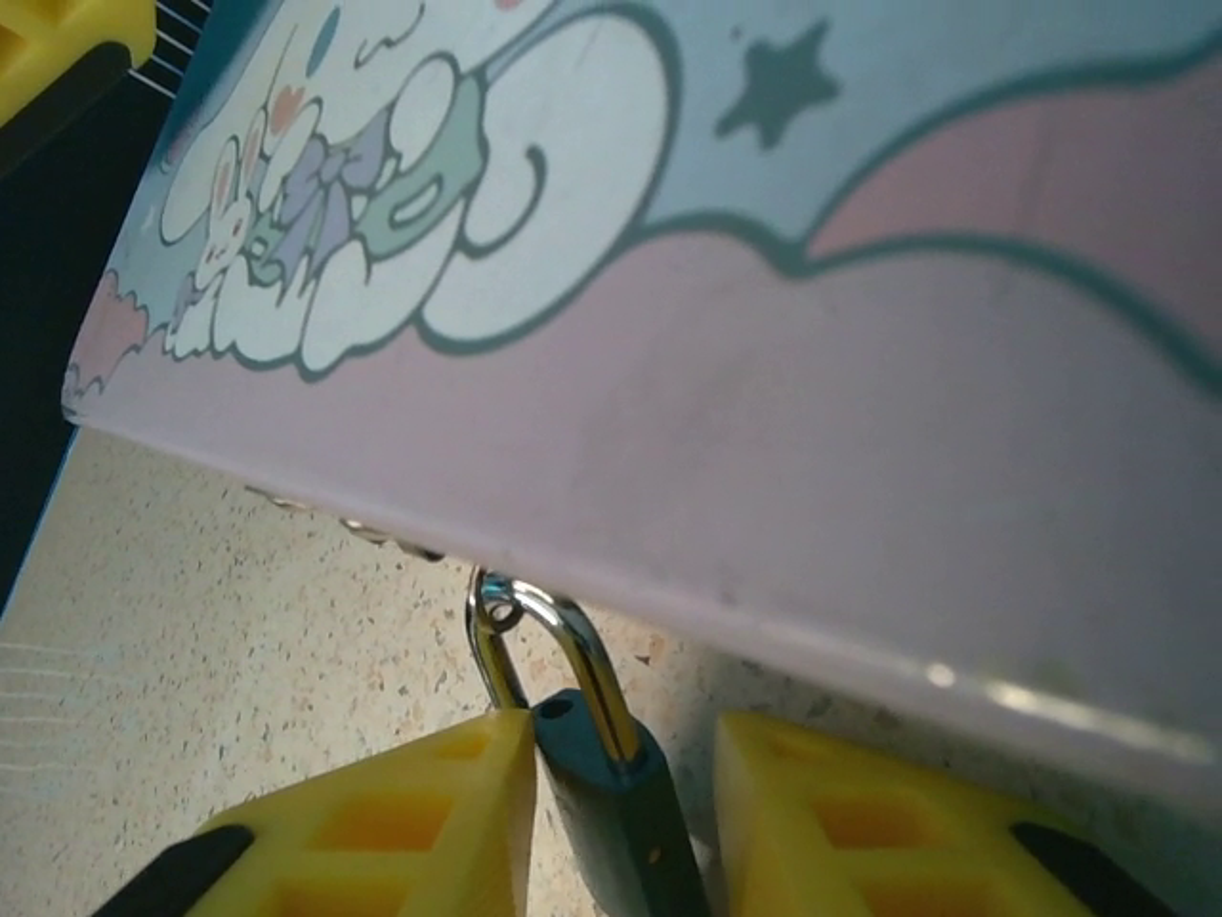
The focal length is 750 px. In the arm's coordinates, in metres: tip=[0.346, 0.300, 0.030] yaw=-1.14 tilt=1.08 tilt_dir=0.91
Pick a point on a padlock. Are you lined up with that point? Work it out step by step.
Padlock: pixel (615, 814)
Where the gripper would land if it went straight down: (624, 743)
Offset right in the image ~ 0.003 m
Offset up in the image ~ -0.009 m
Image right, in the arm's axes = (cos(yaw), sin(yaw)) = (cos(-1.14), sin(-1.14)) = (0.418, -0.909)
Image up, in the arm's axes = (-sin(yaw), cos(yaw)) = (0.909, 0.418)
Move = offset right * image right + offset up * image up = 0.003 * (0.418, -0.909) + (-0.009) * (0.909, 0.418) = (-0.007, -0.006) m
Target = tip + move = (0.346, 0.300) + (-0.007, -0.006) = (0.339, 0.294) m
Length of the move = sqrt((-0.007)**2 + (-0.006)**2) = 0.009 m
Lined up (within 0.02 m)? 0.009 < 0.02, so yes
